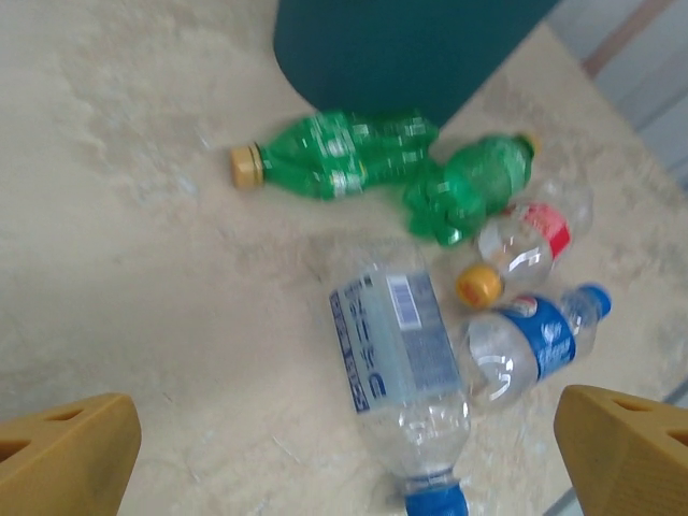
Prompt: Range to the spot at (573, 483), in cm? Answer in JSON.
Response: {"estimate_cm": 8.6}

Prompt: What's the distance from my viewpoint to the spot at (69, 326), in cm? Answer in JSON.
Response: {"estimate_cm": 23.2}

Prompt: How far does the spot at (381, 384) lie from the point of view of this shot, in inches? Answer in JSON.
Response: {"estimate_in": 9.0}

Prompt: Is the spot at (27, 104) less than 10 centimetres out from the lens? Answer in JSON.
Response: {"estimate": false}

